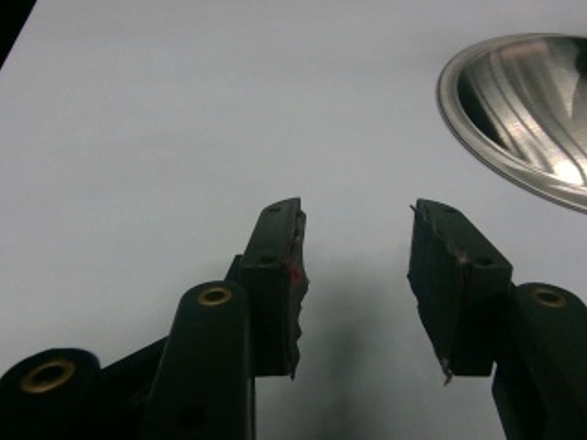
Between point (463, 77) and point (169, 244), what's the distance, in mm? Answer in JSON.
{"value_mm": 163}

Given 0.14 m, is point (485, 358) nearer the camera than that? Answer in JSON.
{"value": true}

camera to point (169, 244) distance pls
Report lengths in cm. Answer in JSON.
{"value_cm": 14.9}

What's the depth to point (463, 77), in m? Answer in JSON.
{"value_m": 0.199}

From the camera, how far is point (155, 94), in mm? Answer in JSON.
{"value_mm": 213}

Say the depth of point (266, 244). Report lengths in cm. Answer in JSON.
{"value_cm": 7.6}

